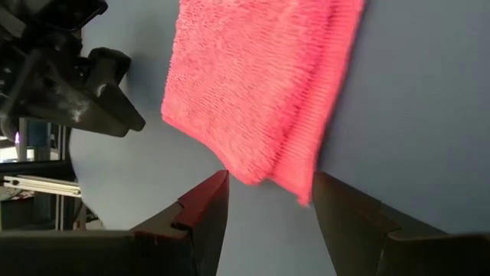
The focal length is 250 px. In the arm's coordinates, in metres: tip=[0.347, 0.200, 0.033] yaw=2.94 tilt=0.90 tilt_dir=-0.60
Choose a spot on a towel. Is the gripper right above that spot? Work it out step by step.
Towel: at (261, 54)
Where the gripper would land: (297, 176)
Offset right in the image: about -0.022 m
Offset up in the image: about 0.063 m
Image right, in the arm's axes = (cos(yaw), sin(yaw)) = (cos(2.94), sin(2.94)) = (-0.980, 0.200)
Image up, in the arm's axes = (-sin(yaw), cos(yaw)) = (-0.200, -0.980)
Move = offset right * image right + offset up * image up = -0.022 * (-0.980, 0.200) + 0.063 * (-0.200, -0.980) = (0.009, -0.066) m
New position = tip + move = (0.347, 0.200) + (0.009, -0.066) = (0.356, 0.134) m
Distance to move = sqrt(0.009^2 + (-0.066)^2) = 0.067 m
Lined up (within 0.02 m)? 0.067 >= 0.02, so no
